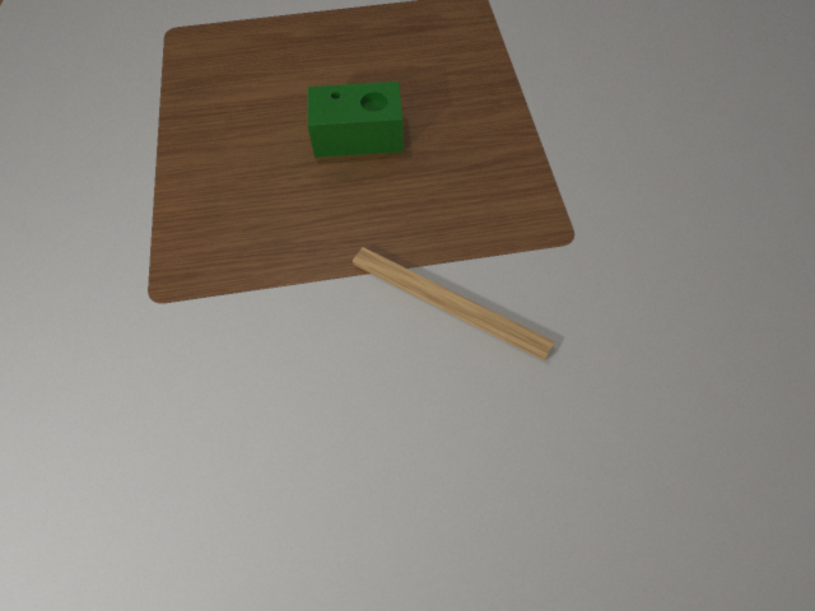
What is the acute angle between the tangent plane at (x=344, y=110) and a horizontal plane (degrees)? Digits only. 0
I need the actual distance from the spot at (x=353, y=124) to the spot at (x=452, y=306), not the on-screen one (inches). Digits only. 6.7
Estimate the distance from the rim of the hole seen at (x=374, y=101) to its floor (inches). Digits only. 0.3
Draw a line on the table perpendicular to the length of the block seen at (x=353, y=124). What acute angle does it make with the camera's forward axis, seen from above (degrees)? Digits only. 4
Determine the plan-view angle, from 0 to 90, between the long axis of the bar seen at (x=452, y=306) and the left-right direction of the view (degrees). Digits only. 30
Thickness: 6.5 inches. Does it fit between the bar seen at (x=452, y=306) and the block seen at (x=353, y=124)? No.
